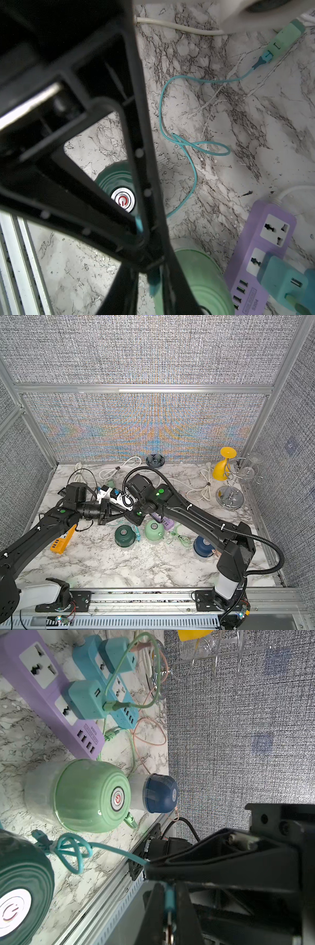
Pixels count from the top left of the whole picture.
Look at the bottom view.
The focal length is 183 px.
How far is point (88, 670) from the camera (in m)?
0.287
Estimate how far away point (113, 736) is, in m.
0.388
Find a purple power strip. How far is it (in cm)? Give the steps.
Position in the image: (30, 686)
Edge pixels: (31, 708), (67, 678)
Size in pixels = sqrt((67 - 31)^2 + (708 - 678)^2) = 47 px
Actual size ≈ 5.6 cm
Depth = focal length * actual size / size in pixels = 183 * 5.6 / 47 = 21.8 cm
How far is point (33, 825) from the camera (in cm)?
24.2
